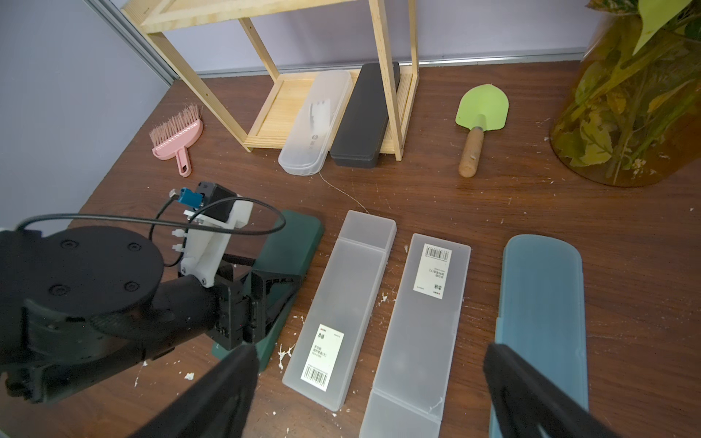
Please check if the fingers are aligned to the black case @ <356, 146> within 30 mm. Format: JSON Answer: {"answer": true}
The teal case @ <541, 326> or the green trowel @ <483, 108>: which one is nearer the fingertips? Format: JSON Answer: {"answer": "teal case"}
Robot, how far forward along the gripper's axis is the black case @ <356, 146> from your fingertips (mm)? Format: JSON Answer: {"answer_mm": 320}
